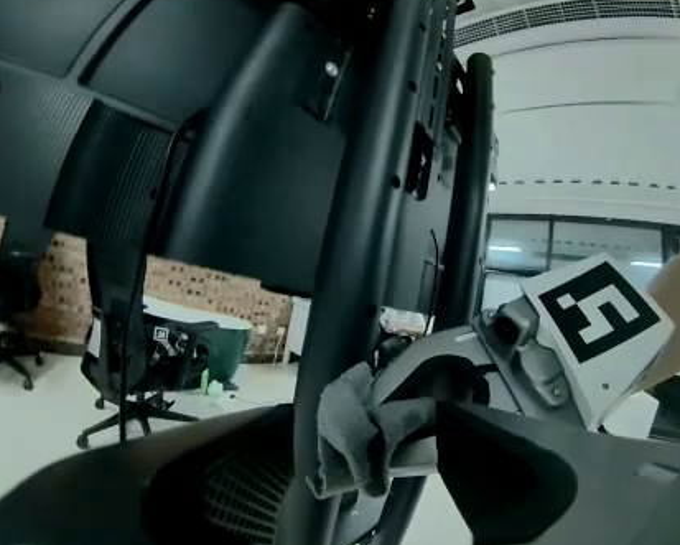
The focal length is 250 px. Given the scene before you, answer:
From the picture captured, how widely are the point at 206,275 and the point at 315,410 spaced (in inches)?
100.54

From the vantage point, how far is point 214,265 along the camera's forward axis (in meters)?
0.19

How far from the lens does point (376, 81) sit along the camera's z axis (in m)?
0.17

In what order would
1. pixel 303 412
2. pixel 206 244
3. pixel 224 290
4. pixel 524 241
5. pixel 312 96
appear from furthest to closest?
pixel 524 241 > pixel 224 290 > pixel 312 96 > pixel 206 244 > pixel 303 412

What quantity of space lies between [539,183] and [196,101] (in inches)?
152.77

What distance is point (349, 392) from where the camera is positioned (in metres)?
0.12

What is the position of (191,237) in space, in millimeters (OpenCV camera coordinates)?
(-115, -27, 180)

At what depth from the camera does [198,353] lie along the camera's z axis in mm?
1297

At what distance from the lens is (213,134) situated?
0.611 feet

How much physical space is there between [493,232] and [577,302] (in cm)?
407.5

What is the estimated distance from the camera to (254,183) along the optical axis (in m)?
0.21

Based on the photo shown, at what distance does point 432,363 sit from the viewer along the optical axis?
0.16 meters

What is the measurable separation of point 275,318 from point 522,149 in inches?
136.25

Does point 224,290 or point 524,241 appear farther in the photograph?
point 524,241

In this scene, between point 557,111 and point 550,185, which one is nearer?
point 557,111

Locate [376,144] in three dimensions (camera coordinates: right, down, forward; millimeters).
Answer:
(25, -92, 166)

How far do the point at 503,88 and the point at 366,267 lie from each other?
2.04 m

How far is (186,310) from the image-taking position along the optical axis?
2.06m

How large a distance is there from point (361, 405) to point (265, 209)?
179 mm

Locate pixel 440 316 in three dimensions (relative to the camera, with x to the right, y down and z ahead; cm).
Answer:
(13.5, 6.0, 31.5)

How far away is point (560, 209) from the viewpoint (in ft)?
8.65

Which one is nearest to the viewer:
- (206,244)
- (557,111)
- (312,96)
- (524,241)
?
(206,244)

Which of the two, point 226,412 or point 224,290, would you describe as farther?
point 224,290
